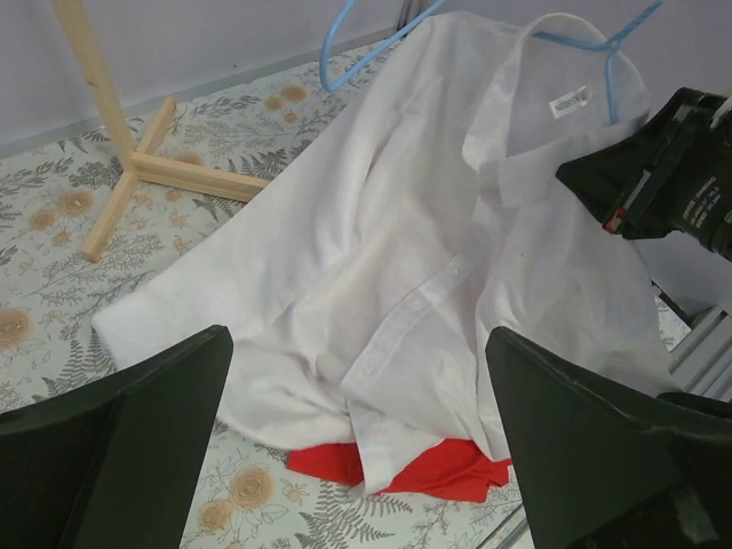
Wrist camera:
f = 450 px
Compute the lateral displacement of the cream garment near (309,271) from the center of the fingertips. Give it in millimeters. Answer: For the cream garment near (309,271): 49 millimeters to the left.
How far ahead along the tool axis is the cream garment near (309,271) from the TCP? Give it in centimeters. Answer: About 18 centimeters.
